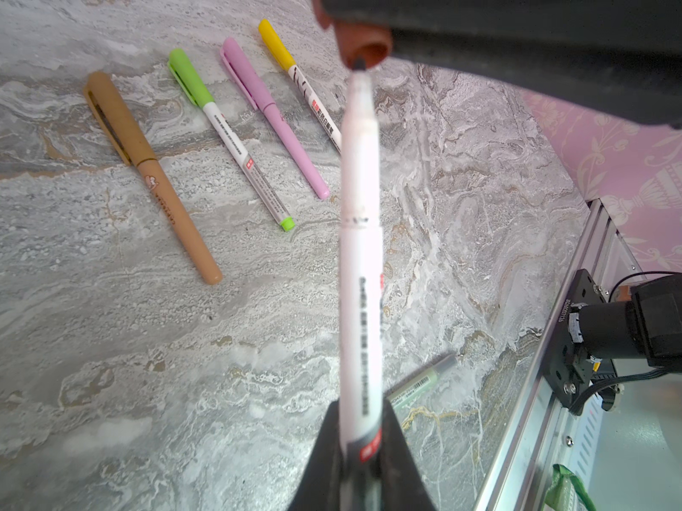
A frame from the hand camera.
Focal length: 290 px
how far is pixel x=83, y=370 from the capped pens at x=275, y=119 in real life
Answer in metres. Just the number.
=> 0.19
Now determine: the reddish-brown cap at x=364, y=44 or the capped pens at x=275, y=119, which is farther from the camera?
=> capped pens
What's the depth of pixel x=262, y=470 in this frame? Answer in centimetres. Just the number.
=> 18
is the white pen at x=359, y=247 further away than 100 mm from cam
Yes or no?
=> No.
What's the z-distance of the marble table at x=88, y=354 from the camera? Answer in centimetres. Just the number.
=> 16
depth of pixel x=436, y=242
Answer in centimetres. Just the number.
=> 29
